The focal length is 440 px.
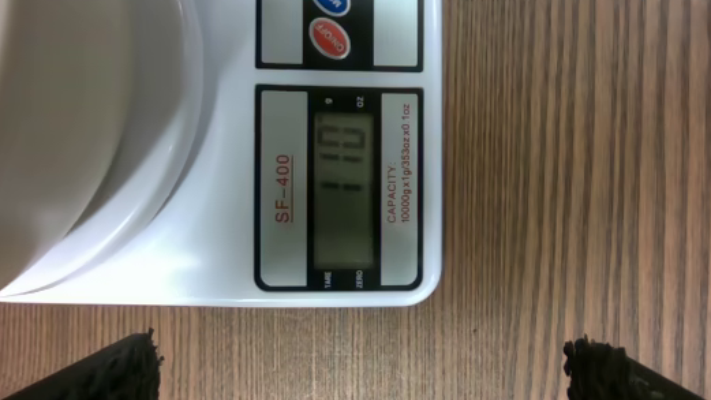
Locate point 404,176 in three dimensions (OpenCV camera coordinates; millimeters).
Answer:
(17, -8, 148)

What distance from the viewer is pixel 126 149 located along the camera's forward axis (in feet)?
0.44

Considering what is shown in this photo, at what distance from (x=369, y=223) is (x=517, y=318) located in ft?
0.22

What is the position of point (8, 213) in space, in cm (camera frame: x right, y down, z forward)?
(-6.2, 0.2, 8.1)

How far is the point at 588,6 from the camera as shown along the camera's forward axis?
158 millimetres

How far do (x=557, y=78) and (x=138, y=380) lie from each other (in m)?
0.16

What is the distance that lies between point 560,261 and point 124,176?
0.15 metres

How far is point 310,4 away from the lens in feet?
0.49

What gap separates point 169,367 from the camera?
172 mm

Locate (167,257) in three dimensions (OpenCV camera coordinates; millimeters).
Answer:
(-62, 19, 149)

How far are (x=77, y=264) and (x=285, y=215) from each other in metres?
0.07

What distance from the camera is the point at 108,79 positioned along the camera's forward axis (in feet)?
0.34

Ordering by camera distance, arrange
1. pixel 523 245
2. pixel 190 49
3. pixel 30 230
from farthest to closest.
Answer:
pixel 523 245
pixel 190 49
pixel 30 230

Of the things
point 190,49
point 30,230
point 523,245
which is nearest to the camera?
point 30,230

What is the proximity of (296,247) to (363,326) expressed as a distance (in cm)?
4.3

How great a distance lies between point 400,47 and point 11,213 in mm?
115

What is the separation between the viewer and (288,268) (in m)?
0.15

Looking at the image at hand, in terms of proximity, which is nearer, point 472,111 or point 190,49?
point 190,49

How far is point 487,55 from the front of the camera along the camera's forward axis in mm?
161

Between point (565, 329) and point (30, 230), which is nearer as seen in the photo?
point (30, 230)

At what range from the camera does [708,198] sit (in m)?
0.15

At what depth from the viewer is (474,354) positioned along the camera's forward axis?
16.2cm
